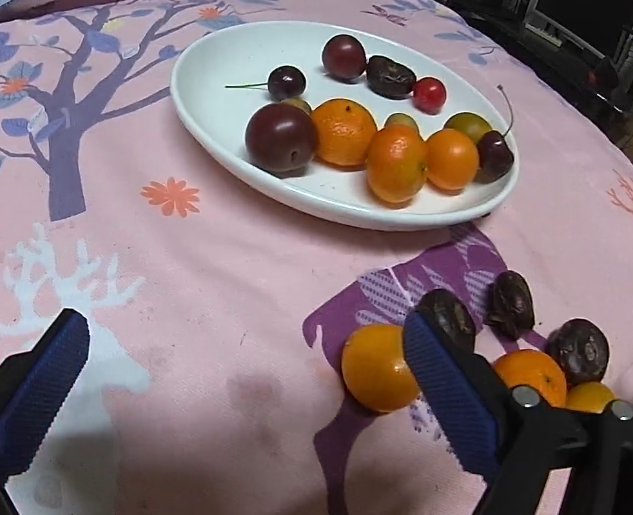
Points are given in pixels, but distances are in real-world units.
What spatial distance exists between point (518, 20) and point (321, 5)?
3.132 ft

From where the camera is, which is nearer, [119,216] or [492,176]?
[119,216]

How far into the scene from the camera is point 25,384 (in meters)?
0.067

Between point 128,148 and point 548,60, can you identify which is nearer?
point 128,148

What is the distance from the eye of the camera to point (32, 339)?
0.464 ft

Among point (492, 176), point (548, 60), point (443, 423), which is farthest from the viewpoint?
point (548, 60)

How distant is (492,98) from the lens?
14.59 inches

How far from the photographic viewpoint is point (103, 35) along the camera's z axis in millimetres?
310

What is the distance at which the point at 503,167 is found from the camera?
239 millimetres

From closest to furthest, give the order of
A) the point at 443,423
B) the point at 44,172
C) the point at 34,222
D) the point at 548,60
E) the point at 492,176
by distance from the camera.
the point at 443,423, the point at 34,222, the point at 44,172, the point at 492,176, the point at 548,60

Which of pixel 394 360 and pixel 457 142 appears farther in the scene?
pixel 457 142

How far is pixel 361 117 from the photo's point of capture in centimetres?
22.7

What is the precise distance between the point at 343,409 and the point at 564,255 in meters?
0.201

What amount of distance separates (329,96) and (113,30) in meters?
0.239

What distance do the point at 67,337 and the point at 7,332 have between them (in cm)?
8.7

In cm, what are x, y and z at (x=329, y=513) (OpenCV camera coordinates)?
(1.0, 10.0, 13.3)

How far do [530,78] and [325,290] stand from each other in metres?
0.442

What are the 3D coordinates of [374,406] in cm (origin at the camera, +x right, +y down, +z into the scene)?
(2.5, 5.9, 15.1)

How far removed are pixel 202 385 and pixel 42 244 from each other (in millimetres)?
111

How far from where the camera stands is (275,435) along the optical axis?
0.148 m

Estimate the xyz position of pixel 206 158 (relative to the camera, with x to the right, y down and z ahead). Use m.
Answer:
(-0.067, -0.061, 0.233)

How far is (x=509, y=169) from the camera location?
24.3 cm

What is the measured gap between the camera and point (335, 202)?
182 mm
